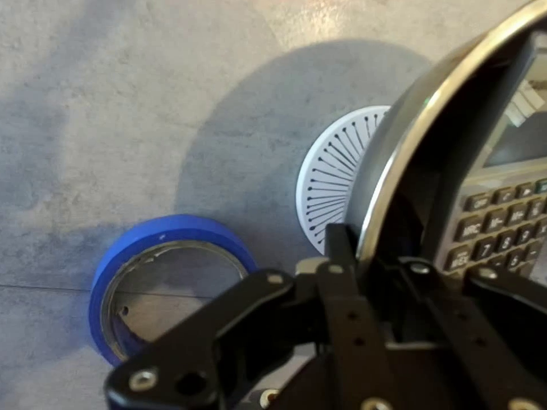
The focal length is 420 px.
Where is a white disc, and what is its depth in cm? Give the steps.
Position in the image: (329, 176)
Edge pixels: (304, 234), (356, 110)
Apparent size = √((356 − 304)² + (234 − 110)²) = 134 px
Actual size ≈ 8.2 cm
Depth = focal length × actual size ÷ apparent size = 420 × 8.2 ÷ 134 = 25.7 cm
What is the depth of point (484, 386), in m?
0.07
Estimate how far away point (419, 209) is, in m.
0.18
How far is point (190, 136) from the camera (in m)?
0.23
